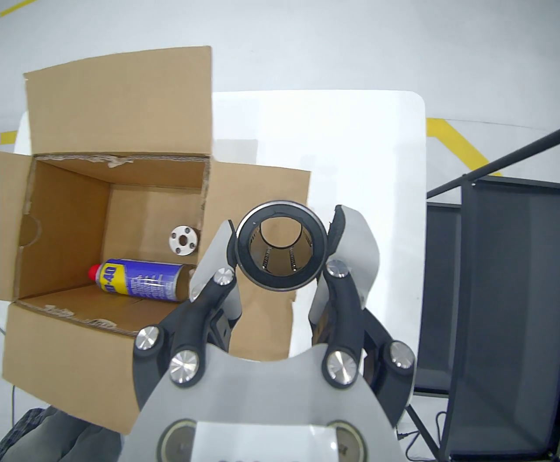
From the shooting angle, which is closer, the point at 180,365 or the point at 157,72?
the point at 180,365

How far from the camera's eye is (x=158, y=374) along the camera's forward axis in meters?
0.066

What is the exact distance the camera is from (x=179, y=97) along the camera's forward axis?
9.56 inches

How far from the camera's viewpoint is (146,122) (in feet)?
0.837

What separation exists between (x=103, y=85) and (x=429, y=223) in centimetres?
118.0

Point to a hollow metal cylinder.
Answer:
(281, 250)

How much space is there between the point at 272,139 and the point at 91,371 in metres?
0.458

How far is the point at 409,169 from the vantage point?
379 millimetres

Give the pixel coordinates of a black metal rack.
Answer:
(504,270)

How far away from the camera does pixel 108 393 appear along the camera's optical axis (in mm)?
240

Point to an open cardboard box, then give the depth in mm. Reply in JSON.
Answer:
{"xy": [64, 211], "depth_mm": 355}

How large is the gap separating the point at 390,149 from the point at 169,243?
455mm

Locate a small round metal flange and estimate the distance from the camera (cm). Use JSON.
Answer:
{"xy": [182, 240], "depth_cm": 39.7}

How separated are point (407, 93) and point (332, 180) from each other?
23.7cm

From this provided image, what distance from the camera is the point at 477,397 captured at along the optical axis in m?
0.479

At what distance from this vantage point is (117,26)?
1.334 metres

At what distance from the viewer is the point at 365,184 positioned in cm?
38.7

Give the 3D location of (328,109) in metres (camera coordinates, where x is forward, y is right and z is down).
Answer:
(0.409, 0.114, -0.225)

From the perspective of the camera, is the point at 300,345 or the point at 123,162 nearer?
the point at 123,162

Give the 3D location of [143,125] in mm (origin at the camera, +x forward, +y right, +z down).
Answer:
(256, -161, -122)

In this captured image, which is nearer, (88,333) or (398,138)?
(88,333)
